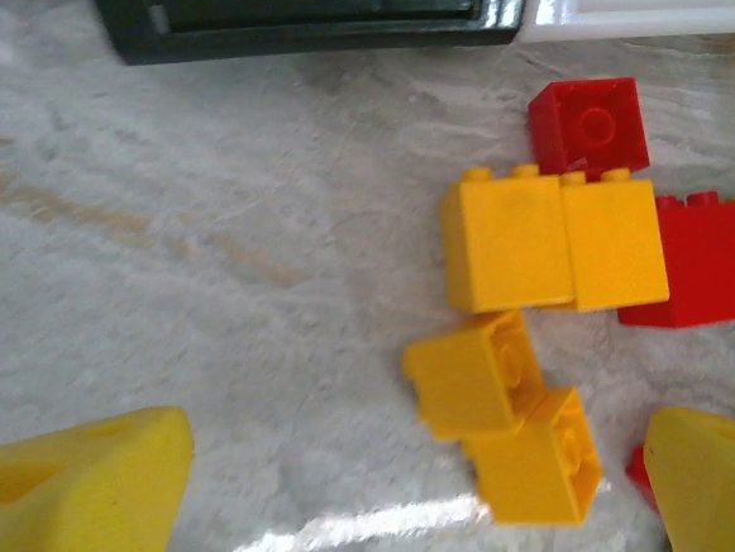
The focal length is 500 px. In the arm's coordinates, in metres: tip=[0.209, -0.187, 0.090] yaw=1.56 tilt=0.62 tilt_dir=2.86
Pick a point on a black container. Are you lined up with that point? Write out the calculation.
Black container: at (175, 1)
Where the gripper would land, going straight down: (375, 385)
Error right in the picture ≈ -0.059 m
Error up in the picture ≈ 0.105 m
Picture right, in the arm's axes = (cos(yaw), sin(yaw)) = (cos(1.56), sin(1.56)) = (0.011, 1.000)
Picture up, in the arm's axes = (-sin(yaw), cos(yaw)) = (-1.000, 0.011)
Move = error right * picture right + error up * picture up = -0.059 * (0.011, 1.000) + 0.105 * (-1.000, 0.011) = (-0.106, -0.058) m
Goal = tip + move = (0.209, -0.187) + (-0.106, -0.058) = (0.103, -0.245) m
Length of the move = sqrt((-0.106)^2 + (-0.058)^2) = 0.121 m
Lined up (within 0.02 m)? 0.121 >= 0.02, so no
